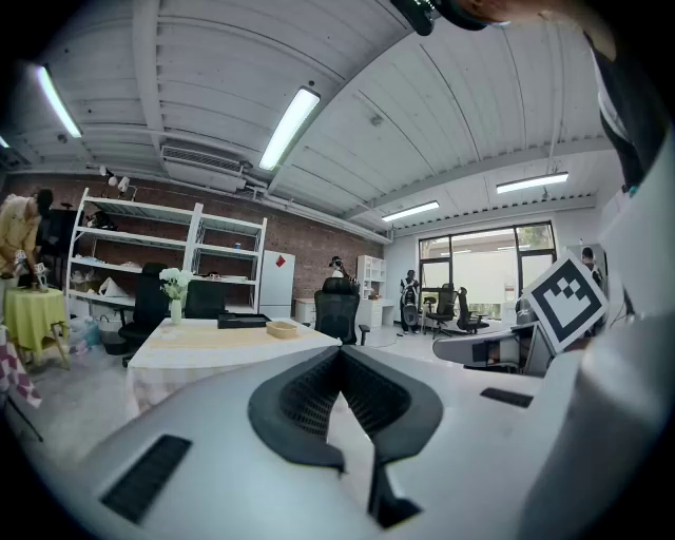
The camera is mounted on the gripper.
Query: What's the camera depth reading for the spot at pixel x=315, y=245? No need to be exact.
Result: 3.5 m.
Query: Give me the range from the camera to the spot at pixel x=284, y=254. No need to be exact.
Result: 2.4 m.
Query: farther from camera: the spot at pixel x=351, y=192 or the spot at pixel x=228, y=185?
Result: The spot at pixel x=351, y=192.
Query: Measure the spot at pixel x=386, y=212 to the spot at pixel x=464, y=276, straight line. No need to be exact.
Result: 2.6 m.
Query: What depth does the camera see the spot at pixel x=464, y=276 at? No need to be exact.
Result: 3.4 m.
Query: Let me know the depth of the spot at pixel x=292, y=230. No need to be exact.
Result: 3.2 m.
